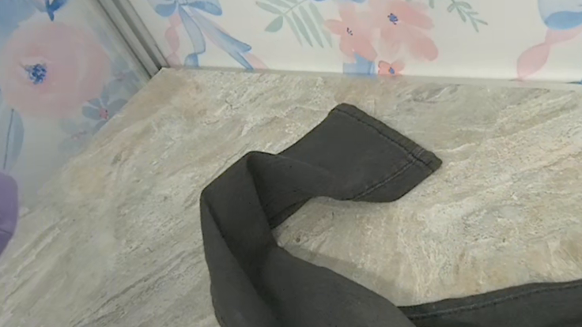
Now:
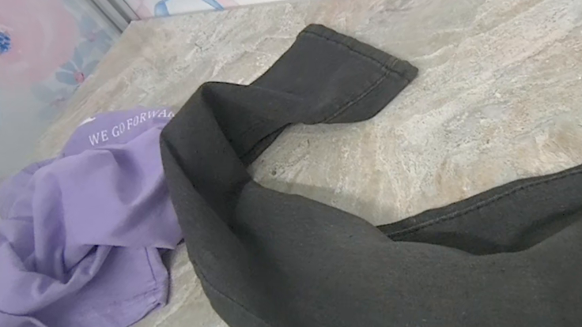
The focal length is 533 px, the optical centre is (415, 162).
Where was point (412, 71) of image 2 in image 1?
[436, 162]
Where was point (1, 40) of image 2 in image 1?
[38, 71]
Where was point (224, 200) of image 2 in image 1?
[251, 261]
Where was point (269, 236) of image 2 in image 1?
[295, 304]
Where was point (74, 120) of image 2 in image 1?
[98, 157]
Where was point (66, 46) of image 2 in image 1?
[95, 83]
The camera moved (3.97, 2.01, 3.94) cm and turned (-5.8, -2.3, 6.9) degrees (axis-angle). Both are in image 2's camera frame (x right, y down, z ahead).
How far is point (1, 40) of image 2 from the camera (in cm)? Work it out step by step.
Match in image 1: (38, 71)
Lens distortion: small, but non-square pixels can throw off triangulation
Estimated depth ≈ 68.5 cm
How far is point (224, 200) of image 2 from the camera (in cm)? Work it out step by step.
Match in image 1: (251, 261)
Lens distortion: small, but non-square pixels can throw off triangulation
Estimated depth ≈ 42.3 cm
